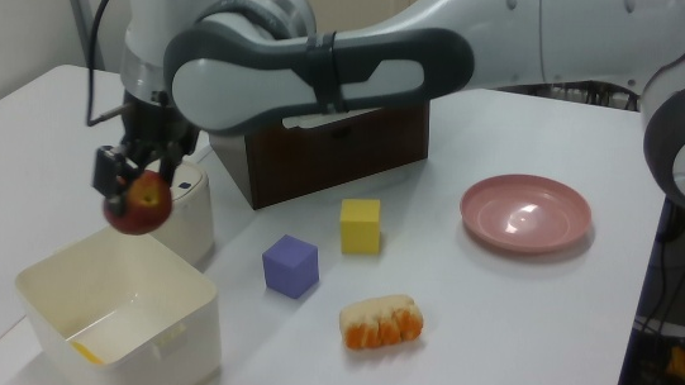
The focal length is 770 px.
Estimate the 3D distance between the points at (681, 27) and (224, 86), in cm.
34.3
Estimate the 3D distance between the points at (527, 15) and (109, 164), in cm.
44.6
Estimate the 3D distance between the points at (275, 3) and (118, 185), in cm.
29.2
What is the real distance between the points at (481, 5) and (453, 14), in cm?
2.2
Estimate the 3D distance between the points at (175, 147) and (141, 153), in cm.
5.2
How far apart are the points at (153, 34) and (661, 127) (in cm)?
44.0
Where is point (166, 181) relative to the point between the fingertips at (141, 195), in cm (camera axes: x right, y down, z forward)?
2.7, -1.6, 2.2
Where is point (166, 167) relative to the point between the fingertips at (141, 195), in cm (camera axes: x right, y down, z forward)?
2.9, -3.3, 1.0
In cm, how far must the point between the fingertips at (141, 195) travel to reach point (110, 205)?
5.4
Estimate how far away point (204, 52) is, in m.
0.624
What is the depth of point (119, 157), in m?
0.825
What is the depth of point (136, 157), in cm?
83.9
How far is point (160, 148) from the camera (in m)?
0.867
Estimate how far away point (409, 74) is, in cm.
59.4
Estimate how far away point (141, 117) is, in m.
0.798
